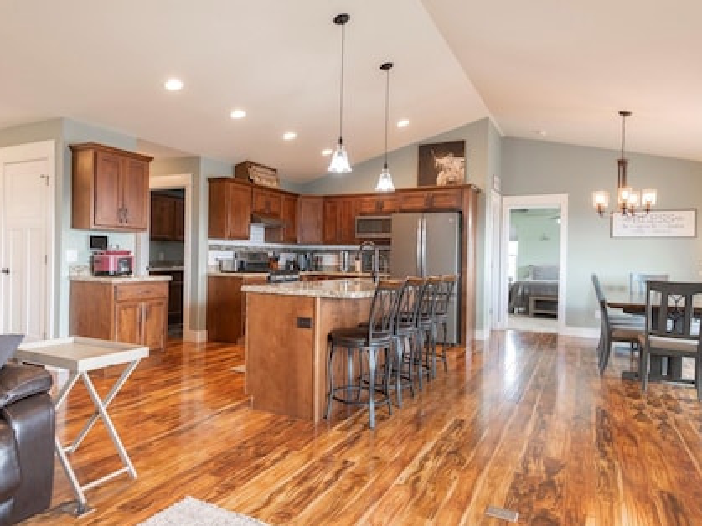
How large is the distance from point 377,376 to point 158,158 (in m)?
4.25

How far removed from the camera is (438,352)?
6.11 metres

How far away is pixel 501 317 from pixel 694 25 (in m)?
5.45

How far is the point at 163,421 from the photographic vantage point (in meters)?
3.33

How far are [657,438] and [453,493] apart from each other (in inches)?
69.2

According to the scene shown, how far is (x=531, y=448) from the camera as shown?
322cm

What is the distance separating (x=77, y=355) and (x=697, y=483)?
326 centimetres

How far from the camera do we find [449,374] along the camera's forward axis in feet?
16.6

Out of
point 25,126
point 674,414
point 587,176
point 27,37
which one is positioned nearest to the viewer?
point 27,37

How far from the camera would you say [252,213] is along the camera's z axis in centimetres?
688

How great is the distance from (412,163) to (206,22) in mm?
4477

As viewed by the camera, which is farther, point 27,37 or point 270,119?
point 270,119

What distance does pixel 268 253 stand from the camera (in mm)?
7651

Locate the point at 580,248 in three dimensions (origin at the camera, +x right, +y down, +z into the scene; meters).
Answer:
(3.37, -0.23, 7.69)

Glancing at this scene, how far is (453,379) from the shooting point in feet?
16.0

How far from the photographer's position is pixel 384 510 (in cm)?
236

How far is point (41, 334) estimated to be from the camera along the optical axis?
4.67 m

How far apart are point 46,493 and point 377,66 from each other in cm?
434

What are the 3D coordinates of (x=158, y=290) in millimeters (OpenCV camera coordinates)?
(-2104, 299, 5159)

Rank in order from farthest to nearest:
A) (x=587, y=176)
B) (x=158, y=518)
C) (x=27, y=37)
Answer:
1. (x=587, y=176)
2. (x=27, y=37)
3. (x=158, y=518)

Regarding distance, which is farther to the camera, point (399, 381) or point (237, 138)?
point (237, 138)

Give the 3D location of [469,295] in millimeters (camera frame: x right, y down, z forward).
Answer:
(1555, 424, 6774)

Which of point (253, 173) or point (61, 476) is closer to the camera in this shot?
point (61, 476)
